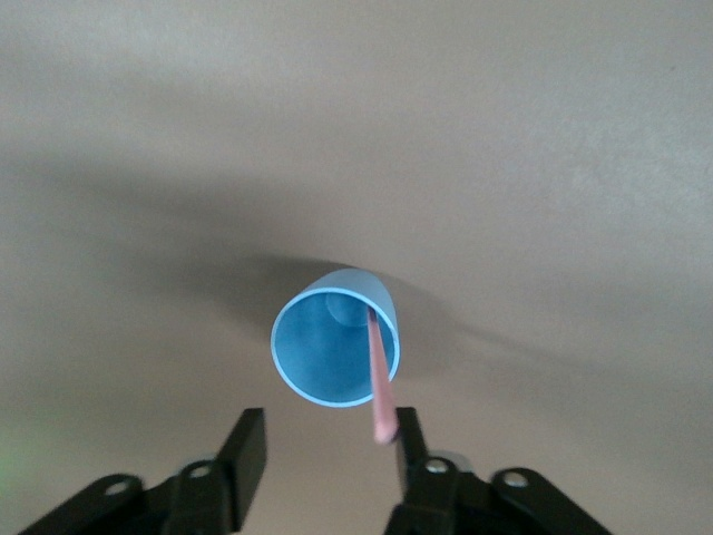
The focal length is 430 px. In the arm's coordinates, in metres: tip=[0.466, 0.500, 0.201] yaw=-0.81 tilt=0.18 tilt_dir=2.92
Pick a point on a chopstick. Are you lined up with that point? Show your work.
Chopstick: at (381, 380)
Going straight down, the gripper lands at: (368, 320)
Error right in the image ≈ 0.016 m
Error up in the image ≈ 0.003 m
Image right, in the arm's axes = (cos(yaw), sin(yaw)) = (cos(-0.81), sin(-0.81)) = (0.689, -0.724)
Image up, in the arm's axes = (-sin(yaw), cos(yaw)) = (0.724, 0.689)
Move = error right · image right + error up · image up = 0.016 · (0.689, -0.724) + 0.003 · (0.724, 0.689) = (0.013, -0.010) m
Goal = tip + move = (0.466, 0.500) + (0.013, -0.010) = (0.479, 0.490) m
Length of the move = √(0.013² + (-0.010)²) = 0.016 m
Lined up (within 0.02 m)? 0.016 < 0.02, so yes
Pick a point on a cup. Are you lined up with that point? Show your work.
Cup: at (334, 350)
Going straight down, the gripper lands at: (368, 320)
Error right in the image ≈ -0.031 m
Error up in the image ≈ -0.038 m
Image right, in the arm's axes = (cos(yaw), sin(yaw)) = (cos(-0.81), sin(-0.81)) = (0.689, -0.724)
Image up, in the arm's axes = (-sin(yaw), cos(yaw)) = (0.724, 0.689)
Move = error right · image right + error up · image up = -0.031 · (0.689, -0.724) + (-0.038) · (0.724, 0.689) = (-0.049, -0.004) m
Goal = tip + move = (0.466, 0.500) + (-0.049, -0.004) = (0.417, 0.496) m
Length of the move = √((-0.049)² + (-0.004)²) = 0.049 m
Lined up (within 0.02 m)? 0.049 ≥ 0.02, so no
